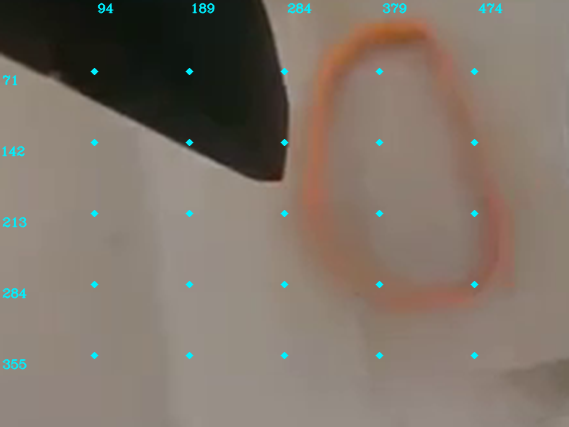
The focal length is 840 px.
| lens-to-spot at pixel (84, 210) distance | 22.4 centimeters |
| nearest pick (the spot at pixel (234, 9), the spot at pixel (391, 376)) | the spot at pixel (234, 9) |
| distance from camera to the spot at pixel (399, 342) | 19.7 centimeters |
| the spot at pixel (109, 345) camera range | 21.5 centimeters |
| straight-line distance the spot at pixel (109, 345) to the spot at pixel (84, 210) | 3.4 centimeters |
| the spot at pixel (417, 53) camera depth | 21.0 centimeters |
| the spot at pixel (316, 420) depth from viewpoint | 19.9 centimeters |
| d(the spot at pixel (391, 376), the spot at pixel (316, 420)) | 2.0 centimeters |
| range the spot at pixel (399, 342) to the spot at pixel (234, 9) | 11.7 centimeters |
